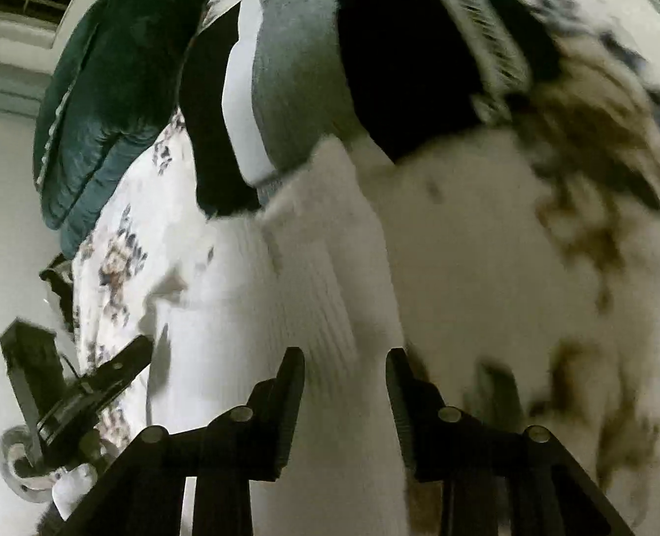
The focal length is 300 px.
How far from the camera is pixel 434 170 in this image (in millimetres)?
161

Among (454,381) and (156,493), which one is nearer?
(156,493)

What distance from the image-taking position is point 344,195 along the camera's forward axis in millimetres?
180

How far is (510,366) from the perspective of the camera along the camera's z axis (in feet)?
0.421

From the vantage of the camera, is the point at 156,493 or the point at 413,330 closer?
the point at 156,493

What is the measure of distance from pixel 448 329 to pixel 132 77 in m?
0.541

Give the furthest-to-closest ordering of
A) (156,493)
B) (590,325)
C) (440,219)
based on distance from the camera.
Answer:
(440,219), (590,325), (156,493)

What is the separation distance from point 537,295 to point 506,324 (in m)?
0.022

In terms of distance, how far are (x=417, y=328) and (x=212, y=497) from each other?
13.0 cm

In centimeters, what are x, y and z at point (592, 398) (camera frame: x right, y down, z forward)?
(13.3, 6.5, 9.9)

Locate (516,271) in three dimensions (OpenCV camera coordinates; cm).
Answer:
(9.4, 0.1, 13.2)

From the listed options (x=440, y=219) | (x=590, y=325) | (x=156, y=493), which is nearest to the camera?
(x=156, y=493)

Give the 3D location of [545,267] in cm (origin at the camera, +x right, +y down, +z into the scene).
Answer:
(10.8, -0.2, 12.4)

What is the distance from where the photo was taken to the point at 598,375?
99 millimetres

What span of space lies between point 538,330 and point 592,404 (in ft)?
0.177

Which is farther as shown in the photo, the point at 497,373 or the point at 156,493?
the point at 497,373

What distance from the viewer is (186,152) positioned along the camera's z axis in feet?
1.075

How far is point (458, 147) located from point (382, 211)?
60 millimetres

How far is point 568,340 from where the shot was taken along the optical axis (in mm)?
112

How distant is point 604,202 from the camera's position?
4.31 inches

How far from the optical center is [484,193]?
0.145m

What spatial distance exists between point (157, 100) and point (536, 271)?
53.8 centimetres

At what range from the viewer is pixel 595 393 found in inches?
3.88
